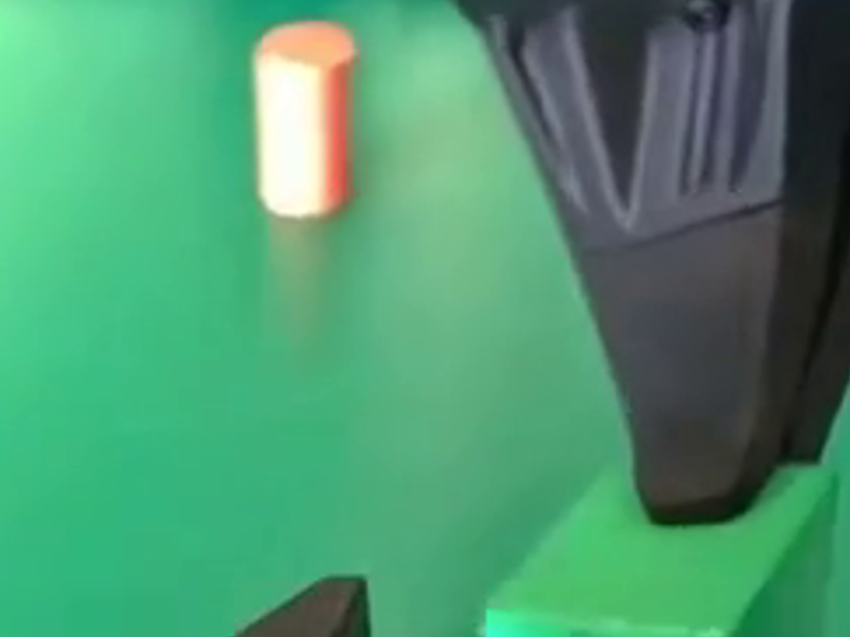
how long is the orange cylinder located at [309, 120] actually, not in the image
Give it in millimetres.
67
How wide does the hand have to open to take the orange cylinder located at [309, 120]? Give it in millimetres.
32
